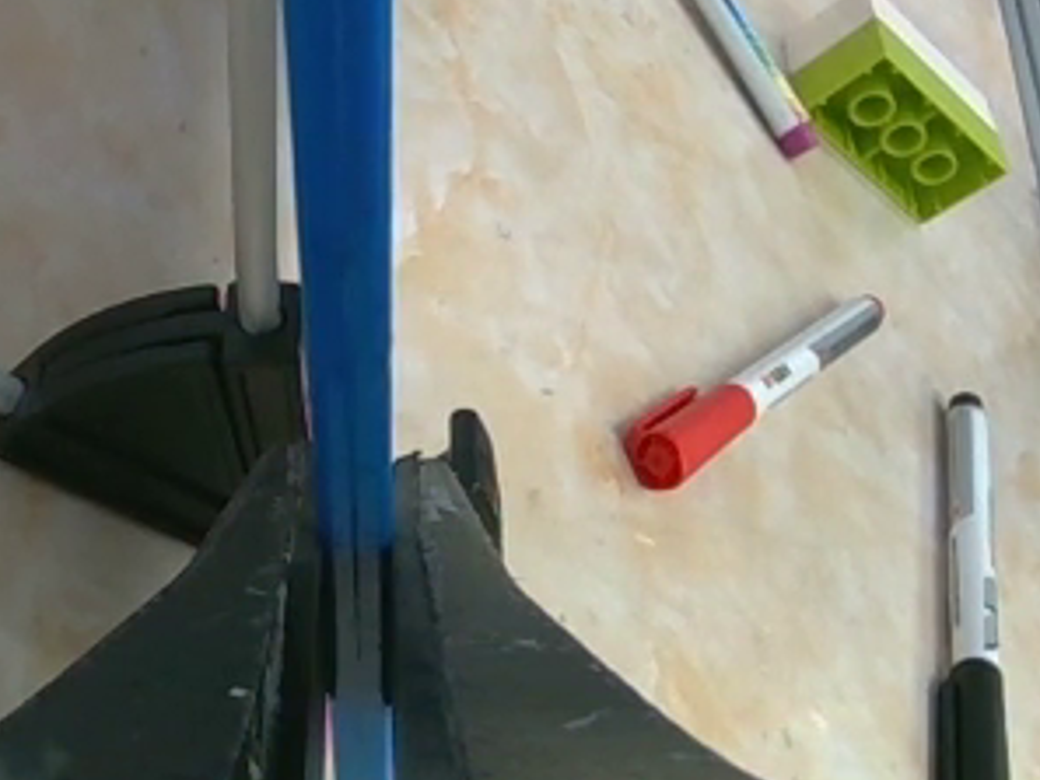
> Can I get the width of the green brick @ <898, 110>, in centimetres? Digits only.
4.2
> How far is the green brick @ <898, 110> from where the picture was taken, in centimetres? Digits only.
45.6
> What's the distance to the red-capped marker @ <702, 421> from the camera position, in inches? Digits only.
11.8
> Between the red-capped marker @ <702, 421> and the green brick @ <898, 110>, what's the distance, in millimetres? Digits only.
200
